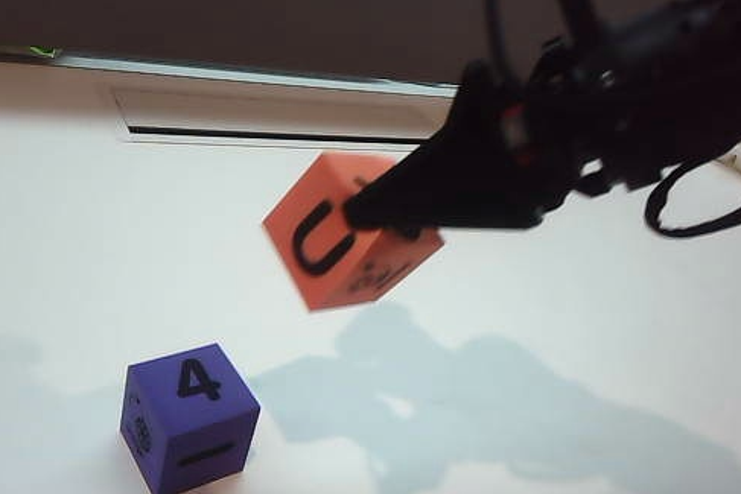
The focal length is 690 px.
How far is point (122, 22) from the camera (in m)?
0.702
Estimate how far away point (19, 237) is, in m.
0.484
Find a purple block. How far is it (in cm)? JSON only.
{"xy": [190, 412], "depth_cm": 33.7}
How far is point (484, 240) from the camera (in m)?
0.653
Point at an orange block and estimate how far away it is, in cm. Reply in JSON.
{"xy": [338, 265], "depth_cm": 30.1}
